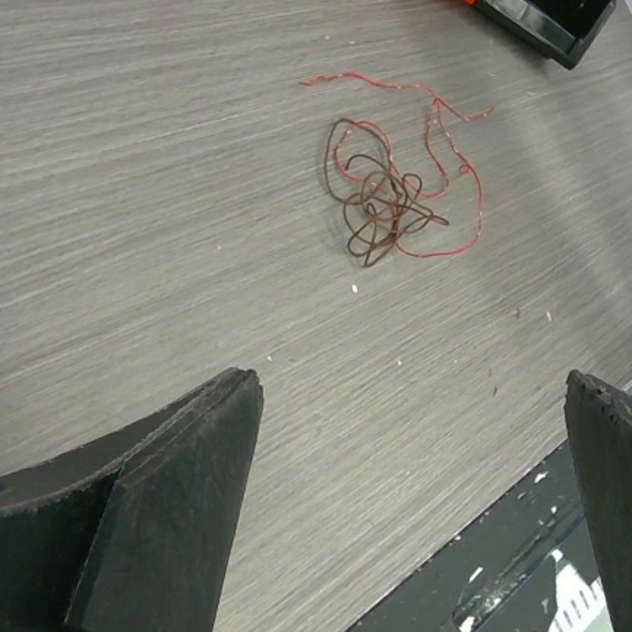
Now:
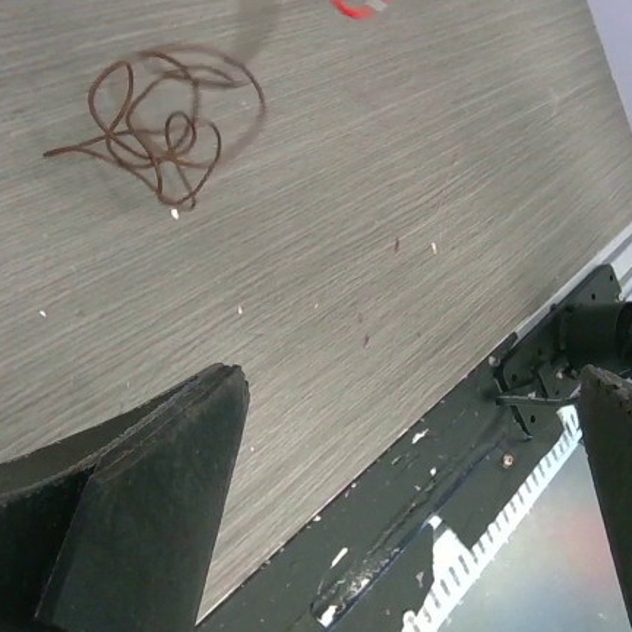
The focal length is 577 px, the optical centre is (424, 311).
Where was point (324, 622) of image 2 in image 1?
[463, 630]
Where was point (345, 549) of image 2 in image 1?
[481, 568]
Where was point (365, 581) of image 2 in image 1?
[497, 599]
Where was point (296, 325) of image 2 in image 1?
[440, 375]
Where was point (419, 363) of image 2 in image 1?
[539, 413]
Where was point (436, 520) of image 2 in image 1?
[558, 553]
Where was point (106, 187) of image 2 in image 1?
[310, 269]
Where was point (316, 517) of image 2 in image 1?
[457, 536]
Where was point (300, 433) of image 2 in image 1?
[444, 464]
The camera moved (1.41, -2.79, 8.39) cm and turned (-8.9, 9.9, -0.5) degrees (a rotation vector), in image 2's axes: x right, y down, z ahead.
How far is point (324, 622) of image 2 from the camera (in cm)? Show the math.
In image 1: (463, 630)
Lens distortion: small
Without the rotation = (463, 630) rotated by (8.9, -9.9, 0.5) degrees = (361, 522)
Parallax in y = 522 - 622 = -100 px
Pixels from centre = 522 - 311 = 211 px
Depth = (focal length * move down - pixels from centre * move ahead) / parallax = (577 * (-2.79) - 211 * 8.39) / (-100) = (-1609.83 - 1770.29) / (-100) = -3380.12 / (-100) = 33.8 cm
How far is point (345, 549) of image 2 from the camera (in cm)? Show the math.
In image 1: (481, 568)
Lens distortion: small
Without the rotation = (481, 568) rotated by (8.9, -9.9, 0.5) degrees = (379, 466)
Parallax in y = 466 - 549 = -83 px
Pixels from centre = 466 - 311 = 155 px
Depth = (focal length * move down - pixels from centre * move ahead) / parallax = (577 * (-2.79) - 155 * 8.39) / (-83) = (-1609.83 - 1300.45) / (-83) = -2910.28 / (-83) = 35.1 cm
